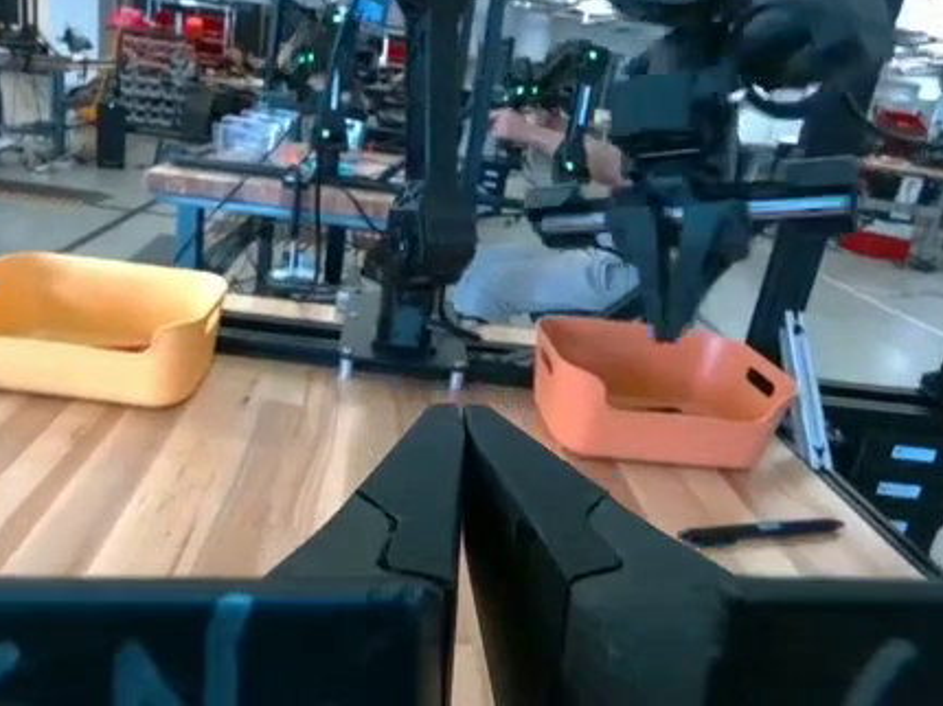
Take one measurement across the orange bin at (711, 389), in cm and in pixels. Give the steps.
Actual size ≈ 20.1 cm
Edge pixels: (537, 383), (788, 405)
Size in pixels = sqrt((788 - 537)^2 + (405 - 383)^2) = 252 px
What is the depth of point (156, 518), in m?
0.438
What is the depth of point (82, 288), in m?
0.650
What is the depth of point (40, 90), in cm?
466.7
